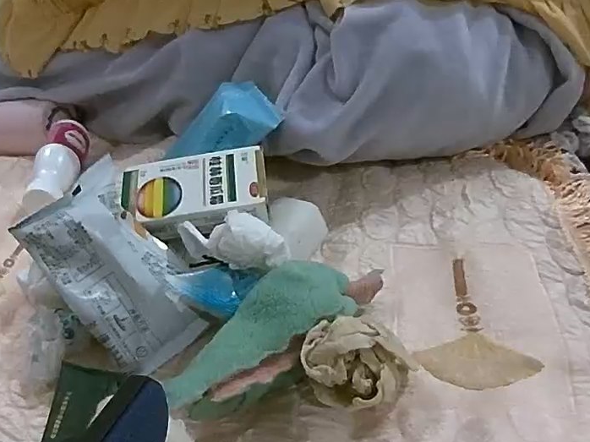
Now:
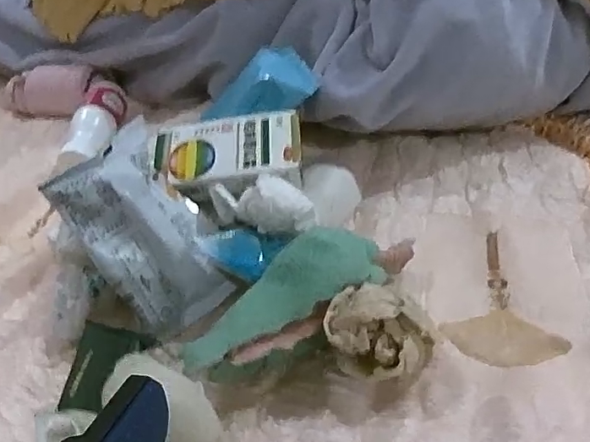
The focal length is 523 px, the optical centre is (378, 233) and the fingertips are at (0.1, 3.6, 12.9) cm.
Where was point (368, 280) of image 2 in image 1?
[341, 311]
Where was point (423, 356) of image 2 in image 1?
[400, 383]
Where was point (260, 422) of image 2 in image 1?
out of view
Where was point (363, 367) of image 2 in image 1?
[341, 398]
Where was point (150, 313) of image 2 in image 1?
[125, 352]
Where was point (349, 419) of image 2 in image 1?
out of view
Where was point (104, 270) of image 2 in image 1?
[78, 310]
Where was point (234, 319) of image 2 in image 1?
[211, 355]
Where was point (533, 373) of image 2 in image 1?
[508, 393]
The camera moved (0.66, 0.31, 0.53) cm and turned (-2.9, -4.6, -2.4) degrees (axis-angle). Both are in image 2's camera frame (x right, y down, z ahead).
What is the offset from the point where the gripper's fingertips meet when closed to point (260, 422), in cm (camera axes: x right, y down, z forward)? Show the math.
Same point in image 1: out of view, so can't triangulate
Depth ≈ 25.2 cm
Right of the camera ≈ -6.1 cm
Down from the camera ≈ 9.8 cm
Offset = (right, down, depth) − fingertips = (-6.1, 9.8, 25.2) − (0.1, 3.6, 12.9) = (-6.2, 6.2, 12.3) cm
Between the fingers? no
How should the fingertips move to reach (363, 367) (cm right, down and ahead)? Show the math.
Same point in image 1: (341, 398)
Lens distortion: too large to triangulate
Depth ≈ 25.4 cm
Right of the camera ≈ -0.8 cm
Down from the camera ≈ 6.7 cm
Offset = (right, down, depth) − fingertips = (-0.8, 6.7, 25.4) − (0.1, 3.6, 12.9) = (-0.9, 3.1, 12.5) cm
Between the fingers? no
